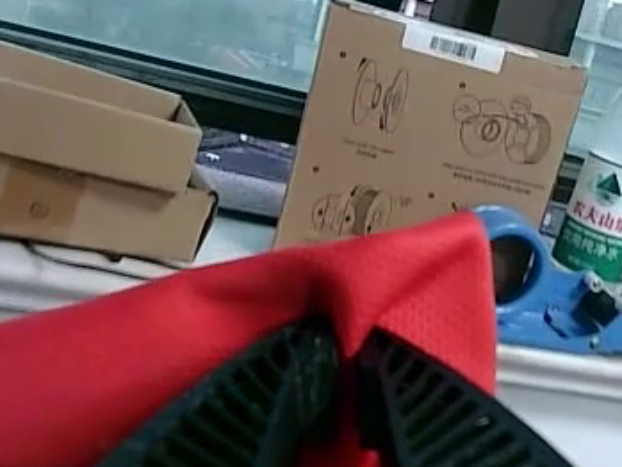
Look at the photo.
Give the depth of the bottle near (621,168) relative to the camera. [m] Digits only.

0.553

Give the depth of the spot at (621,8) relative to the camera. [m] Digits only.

0.800

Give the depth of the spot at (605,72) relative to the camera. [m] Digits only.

0.819

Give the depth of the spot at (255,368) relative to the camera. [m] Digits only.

0.122

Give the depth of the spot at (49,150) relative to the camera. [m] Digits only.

0.446

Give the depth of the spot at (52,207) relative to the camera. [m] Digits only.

0.462

